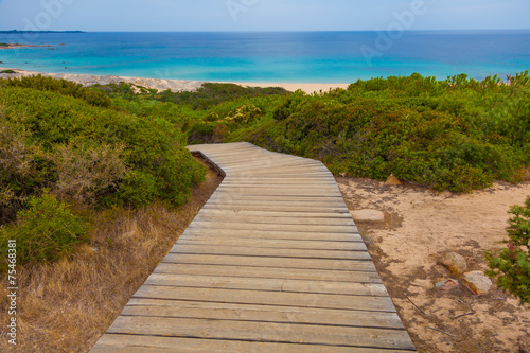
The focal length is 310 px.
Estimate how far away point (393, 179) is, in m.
6.695
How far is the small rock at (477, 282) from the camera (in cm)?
354.5
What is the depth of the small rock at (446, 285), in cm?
362.7
